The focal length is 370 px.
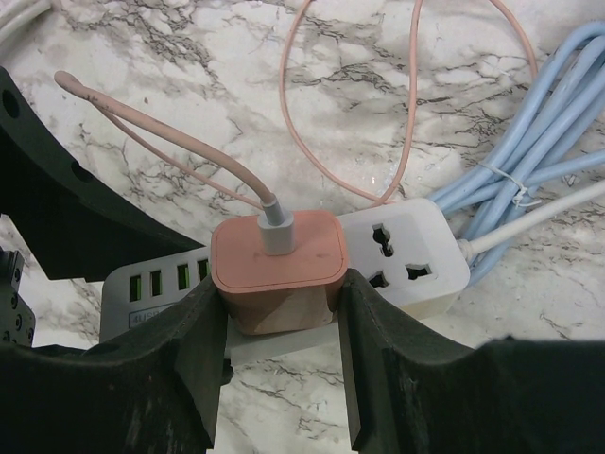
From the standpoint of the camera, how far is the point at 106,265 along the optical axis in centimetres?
16.6

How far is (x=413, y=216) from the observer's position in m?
0.168

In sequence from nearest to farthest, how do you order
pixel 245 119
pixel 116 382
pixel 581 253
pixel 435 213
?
1. pixel 116 382
2. pixel 435 213
3. pixel 581 253
4. pixel 245 119

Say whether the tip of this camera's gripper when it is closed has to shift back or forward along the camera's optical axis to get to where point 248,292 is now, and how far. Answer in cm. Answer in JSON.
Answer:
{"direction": "back", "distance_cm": 4.0}

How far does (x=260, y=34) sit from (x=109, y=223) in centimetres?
18.8

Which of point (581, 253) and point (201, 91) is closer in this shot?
point (581, 253)

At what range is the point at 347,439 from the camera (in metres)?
0.247

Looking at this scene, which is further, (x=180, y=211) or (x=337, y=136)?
(x=180, y=211)

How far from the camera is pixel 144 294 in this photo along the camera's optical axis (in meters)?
0.161

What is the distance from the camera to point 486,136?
0.217 meters

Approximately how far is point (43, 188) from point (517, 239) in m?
0.230

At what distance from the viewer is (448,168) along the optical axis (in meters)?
0.224

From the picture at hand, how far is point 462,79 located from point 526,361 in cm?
22.6

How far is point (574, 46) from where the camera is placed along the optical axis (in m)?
0.179

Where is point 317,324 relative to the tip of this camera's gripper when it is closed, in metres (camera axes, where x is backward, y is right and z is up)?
(0.014, 0.010, -0.015)

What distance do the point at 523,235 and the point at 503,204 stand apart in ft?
0.116

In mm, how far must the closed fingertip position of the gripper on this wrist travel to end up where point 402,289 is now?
46

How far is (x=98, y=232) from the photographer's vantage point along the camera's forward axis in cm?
14.6

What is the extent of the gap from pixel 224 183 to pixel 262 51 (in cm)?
9.8

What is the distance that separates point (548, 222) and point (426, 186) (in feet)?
0.229

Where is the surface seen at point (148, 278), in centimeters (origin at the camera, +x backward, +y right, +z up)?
(-16.5, -7.0, -2.2)

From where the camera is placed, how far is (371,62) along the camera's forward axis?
9.39 inches

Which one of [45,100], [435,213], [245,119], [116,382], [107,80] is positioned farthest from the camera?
[45,100]

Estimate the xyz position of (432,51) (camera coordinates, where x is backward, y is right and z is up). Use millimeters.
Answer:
(-226, 78, 110)

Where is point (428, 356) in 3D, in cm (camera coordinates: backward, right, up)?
(-6.5, 2.2, -2.2)

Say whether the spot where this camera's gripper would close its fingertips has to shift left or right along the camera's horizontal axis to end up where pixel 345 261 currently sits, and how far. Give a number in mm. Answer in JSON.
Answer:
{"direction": "right", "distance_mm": 18}

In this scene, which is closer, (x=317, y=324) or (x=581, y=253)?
(x=317, y=324)
